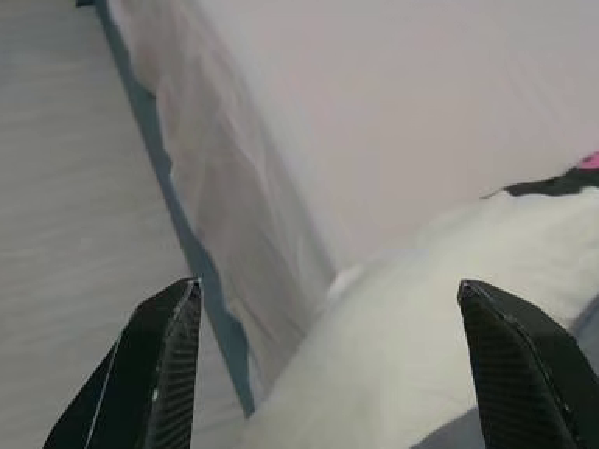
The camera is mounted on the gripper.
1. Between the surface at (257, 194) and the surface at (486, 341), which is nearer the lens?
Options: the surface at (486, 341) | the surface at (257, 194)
the surface at (486, 341)
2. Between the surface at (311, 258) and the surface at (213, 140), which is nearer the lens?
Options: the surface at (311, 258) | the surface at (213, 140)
the surface at (311, 258)
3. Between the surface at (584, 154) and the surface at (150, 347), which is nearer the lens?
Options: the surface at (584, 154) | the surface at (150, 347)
the surface at (150, 347)
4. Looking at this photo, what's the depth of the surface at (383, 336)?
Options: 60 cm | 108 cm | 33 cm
33 cm
